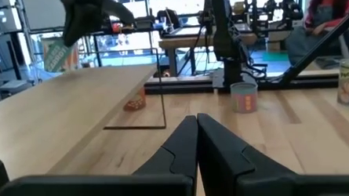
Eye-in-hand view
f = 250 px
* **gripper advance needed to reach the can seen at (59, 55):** 34.0 cm
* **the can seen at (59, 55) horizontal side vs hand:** Left
